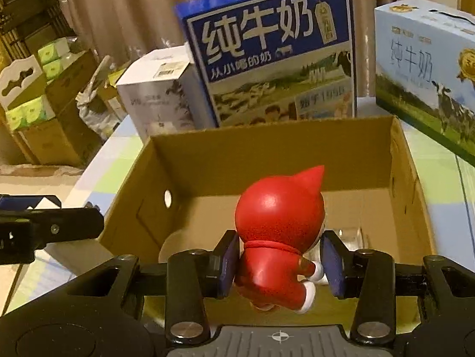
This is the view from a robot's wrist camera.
### right or left: where does the red cat-eared figurine have to go to get to the cardboard box at [459, 75]?
right

### If the robot picked up the cardboard box at [459, 75] and carried it to the red cat-eared figurine, would that object end up farther from the camera or closer to it than where it started?
closer

### Is the red cat-eared figurine less than 17 millimeters wide from edge to edge? Return a boolean.
false

### On the screen, to get to the cardboard box at [459, 75], which vertical direction does the red cat-eared figurine need to take?
up

